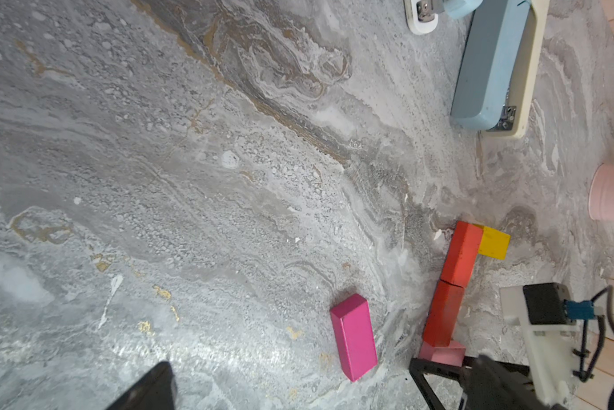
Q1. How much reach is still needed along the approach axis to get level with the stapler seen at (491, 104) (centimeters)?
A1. Roughly 19.8 centimeters ahead of the tips.

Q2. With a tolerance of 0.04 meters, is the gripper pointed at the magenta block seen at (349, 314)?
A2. No.

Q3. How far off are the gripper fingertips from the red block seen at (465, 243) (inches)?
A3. Estimated at 9.6 inches.

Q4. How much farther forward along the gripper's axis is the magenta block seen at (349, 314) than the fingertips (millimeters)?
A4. 106 millimeters along the approach axis.

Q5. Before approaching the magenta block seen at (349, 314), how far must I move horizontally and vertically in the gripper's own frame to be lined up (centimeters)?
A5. It's 2.0 centimeters to the right and 8.8 centimeters down in the gripper's frame.

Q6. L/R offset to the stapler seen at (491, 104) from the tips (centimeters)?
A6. Close to 14.3 centimeters to the right.

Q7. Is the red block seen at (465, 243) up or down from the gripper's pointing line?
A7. In the end effector's frame, pointing straight at the red block seen at (465, 243) requires the gripper to move down.

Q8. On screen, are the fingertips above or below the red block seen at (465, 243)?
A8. In the picture, the fingertips are below the red block seen at (465, 243).

